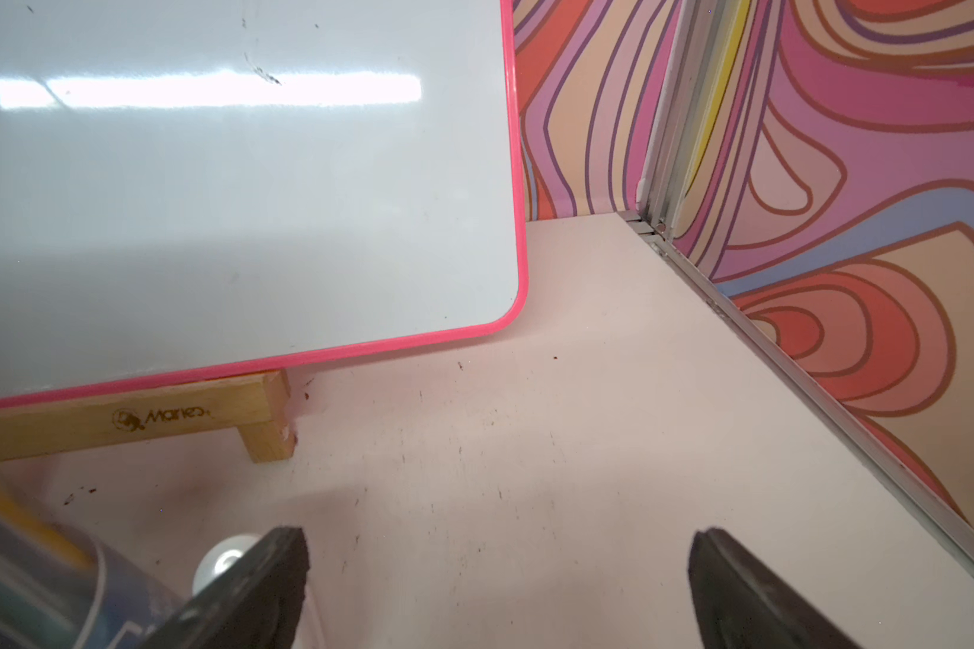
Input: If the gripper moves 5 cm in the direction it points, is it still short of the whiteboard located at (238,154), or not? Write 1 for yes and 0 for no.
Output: 1
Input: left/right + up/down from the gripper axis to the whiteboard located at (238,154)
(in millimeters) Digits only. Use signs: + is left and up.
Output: 121, 73
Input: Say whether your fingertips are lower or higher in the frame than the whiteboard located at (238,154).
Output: lower
